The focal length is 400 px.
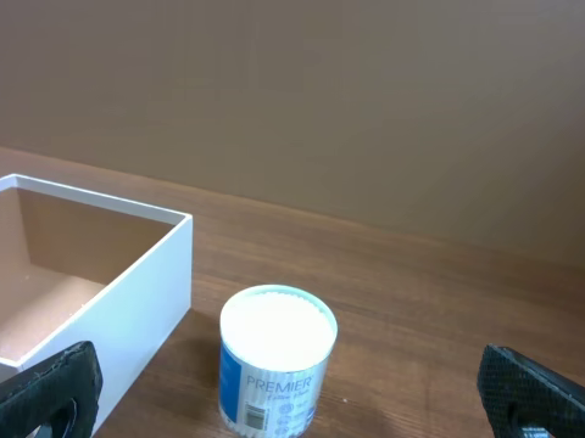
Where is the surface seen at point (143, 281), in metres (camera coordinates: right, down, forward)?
(-0.105, 0.044, 0.282)

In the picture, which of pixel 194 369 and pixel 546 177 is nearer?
pixel 194 369

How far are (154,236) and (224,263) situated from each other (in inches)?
4.79

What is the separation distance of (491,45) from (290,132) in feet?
0.946

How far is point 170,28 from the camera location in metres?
0.568

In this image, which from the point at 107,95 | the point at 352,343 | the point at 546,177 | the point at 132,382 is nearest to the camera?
the point at 132,382

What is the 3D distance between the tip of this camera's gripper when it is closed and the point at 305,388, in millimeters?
176

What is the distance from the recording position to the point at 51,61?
62.7cm

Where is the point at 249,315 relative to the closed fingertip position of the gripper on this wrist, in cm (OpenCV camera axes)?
(-3.1, 3.2, 17.9)

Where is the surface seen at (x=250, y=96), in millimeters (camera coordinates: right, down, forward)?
(-62, -180, 583)

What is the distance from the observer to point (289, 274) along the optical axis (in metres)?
0.467

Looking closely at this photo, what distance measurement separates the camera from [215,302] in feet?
1.331

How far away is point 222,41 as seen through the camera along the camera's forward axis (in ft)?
1.838

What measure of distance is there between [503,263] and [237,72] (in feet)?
1.558

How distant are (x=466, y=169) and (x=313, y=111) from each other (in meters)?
0.234

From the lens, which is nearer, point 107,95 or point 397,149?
point 397,149

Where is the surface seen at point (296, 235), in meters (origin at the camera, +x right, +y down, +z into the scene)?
(0.006, 0.023, 0.559)

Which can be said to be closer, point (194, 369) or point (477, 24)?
point (194, 369)

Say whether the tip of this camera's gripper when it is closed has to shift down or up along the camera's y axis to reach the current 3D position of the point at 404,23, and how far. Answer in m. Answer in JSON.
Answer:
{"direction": "up", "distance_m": 0.286}

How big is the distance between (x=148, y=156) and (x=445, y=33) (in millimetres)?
483

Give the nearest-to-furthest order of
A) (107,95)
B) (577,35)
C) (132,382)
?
1. (132,382)
2. (577,35)
3. (107,95)

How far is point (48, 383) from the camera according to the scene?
7.3 centimetres

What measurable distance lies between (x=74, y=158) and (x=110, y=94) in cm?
14.4

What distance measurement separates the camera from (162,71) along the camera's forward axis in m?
0.595

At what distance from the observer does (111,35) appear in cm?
59.0

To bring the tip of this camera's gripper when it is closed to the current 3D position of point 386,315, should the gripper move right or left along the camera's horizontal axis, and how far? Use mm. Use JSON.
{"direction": "right", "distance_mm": 99}

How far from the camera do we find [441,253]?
22.28 inches
